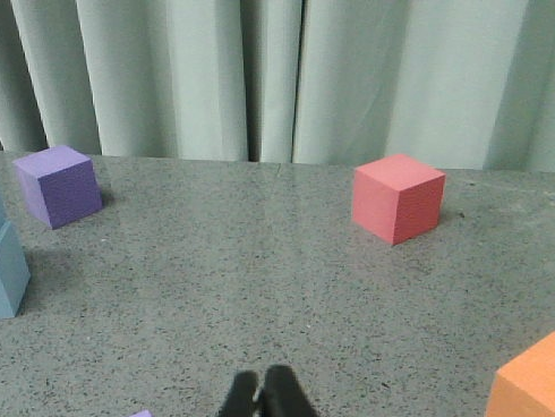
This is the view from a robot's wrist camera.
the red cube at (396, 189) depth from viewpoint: 50.7 centimeters
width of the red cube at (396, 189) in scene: 8.2 centimeters
